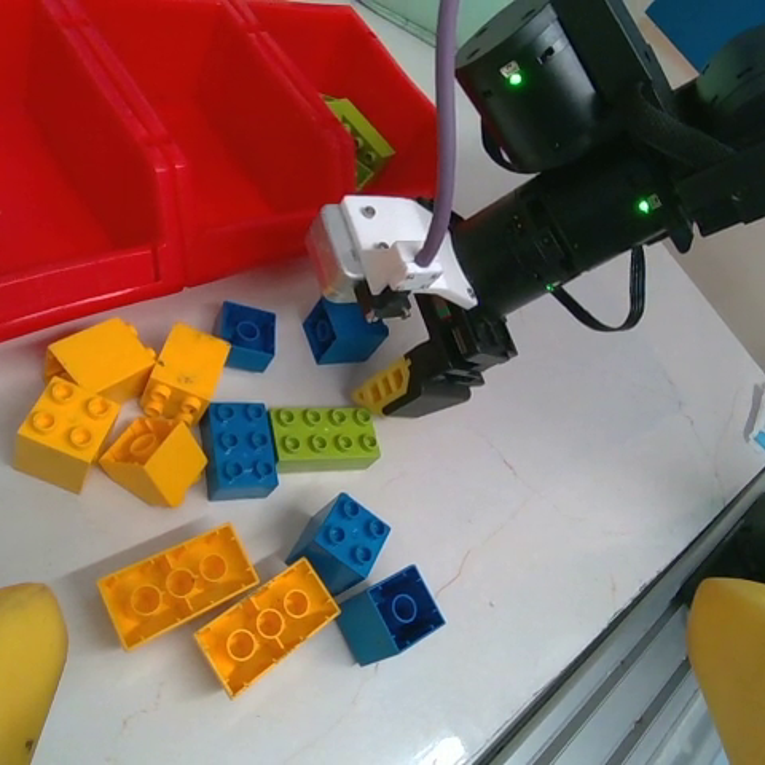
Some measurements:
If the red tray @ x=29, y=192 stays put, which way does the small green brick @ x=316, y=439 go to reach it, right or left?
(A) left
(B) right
(A) left

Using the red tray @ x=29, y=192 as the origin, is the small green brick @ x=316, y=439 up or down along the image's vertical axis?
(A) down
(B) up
(A) down

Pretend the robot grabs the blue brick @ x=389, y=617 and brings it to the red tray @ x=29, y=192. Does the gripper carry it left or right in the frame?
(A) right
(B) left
(B) left

